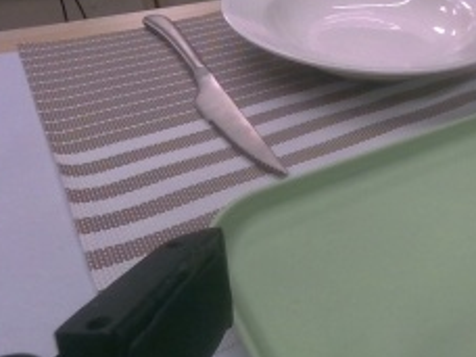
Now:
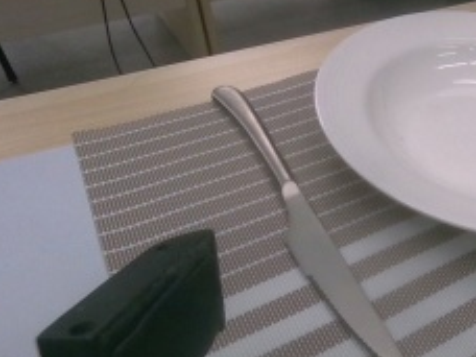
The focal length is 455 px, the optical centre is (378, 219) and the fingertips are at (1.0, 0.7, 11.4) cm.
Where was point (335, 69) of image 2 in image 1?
out of view
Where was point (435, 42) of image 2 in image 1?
out of view
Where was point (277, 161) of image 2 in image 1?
[193, 57]
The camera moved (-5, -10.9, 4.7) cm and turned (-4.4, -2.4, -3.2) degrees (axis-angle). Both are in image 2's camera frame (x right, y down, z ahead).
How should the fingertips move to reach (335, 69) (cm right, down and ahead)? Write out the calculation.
Same point in image 1: out of view, so can't triangulate
Estimated depth ≈ 27.2 cm
Right of the camera = (x - centre x) * depth / focal length = (335 - 378) * 27.2 / 455 = -2.6 cm
Down from the camera = (y - centre y) * depth / focal length = (69 - 219) * 27.2 / 455 = -9.0 cm
Offset = (right, down, depth) - fingertips = (-2.6, -9.0, 27.2) - (1.0, 0.7, 11.4) = (-3.6, -9.7, 15.8) cm
Between the fingers? no
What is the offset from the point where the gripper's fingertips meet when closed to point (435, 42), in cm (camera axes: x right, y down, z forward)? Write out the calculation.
Same point in image 1: out of view, so can't triangulate
Estimated depth ≈ 31.3 cm
Right of the camera = (x - centre x) * depth / focal length = (435 - 378) * 31.3 / 455 = 3.9 cm
Down from the camera = (y - centre y) * depth / focal length = (42 - 219) * 31.3 / 455 = -12.2 cm
Offset = (right, down, depth) - fingertips = (3.9, -12.2, 31.3) - (1.0, 0.7, 11.4) = (2.9, -12.9, 19.9) cm
Between the fingers? no
